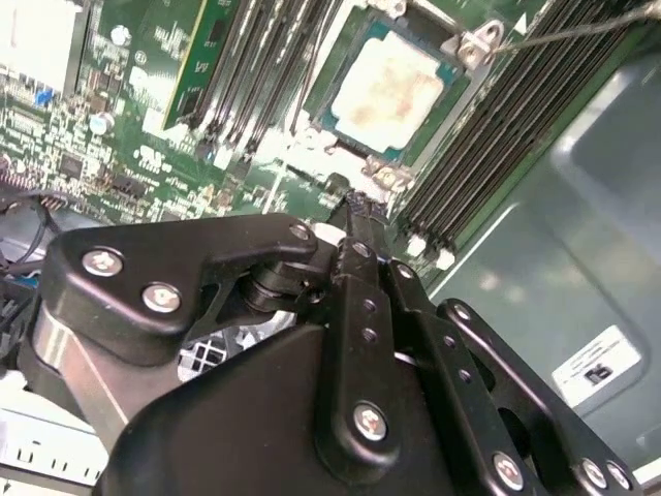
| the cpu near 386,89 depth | 19 centimetres |
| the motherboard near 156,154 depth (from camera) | 22 centimetres |
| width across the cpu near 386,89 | 4 centimetres |
